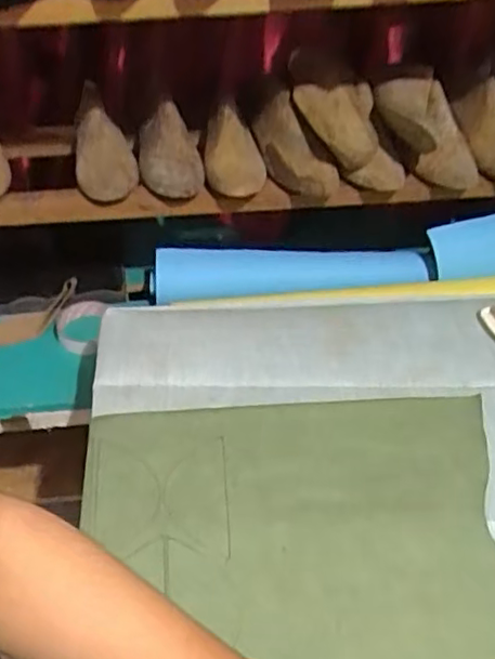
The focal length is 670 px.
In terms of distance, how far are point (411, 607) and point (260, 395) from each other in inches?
9.65

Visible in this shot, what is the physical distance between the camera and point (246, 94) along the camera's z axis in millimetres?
969

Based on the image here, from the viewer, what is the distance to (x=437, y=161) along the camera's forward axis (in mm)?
820

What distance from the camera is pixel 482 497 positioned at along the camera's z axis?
587 millimetres

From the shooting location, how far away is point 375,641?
1.616ft

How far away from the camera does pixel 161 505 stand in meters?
0.57

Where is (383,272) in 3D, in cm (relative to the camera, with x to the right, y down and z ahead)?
(18.9, -8.0, 94.3)

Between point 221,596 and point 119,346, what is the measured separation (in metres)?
0.29

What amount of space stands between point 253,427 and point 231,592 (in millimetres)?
153

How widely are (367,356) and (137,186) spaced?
1.161 feet

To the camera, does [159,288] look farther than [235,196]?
Yes

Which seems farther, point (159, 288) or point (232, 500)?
point (159, 288)

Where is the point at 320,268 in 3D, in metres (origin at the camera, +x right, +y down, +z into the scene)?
(0.102, -0.086, 0.957)

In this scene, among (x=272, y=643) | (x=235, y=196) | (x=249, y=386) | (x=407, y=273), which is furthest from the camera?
(x=407, y=273)

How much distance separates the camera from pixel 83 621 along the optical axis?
0.35 m

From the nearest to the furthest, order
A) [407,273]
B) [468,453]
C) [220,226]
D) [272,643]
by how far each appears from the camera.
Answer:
[272,643], [468,453], [407,273], [220,226]

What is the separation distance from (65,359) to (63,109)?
0.42 meters

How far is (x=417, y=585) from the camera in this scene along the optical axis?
20.73 inches

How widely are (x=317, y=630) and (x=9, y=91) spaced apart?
0.91 m

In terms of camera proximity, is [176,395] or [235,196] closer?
[176,395]

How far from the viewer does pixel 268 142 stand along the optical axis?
0.91 meters

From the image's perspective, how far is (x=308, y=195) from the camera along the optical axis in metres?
0.82

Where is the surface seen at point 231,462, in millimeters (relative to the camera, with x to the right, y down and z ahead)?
(-14, 117, 594)
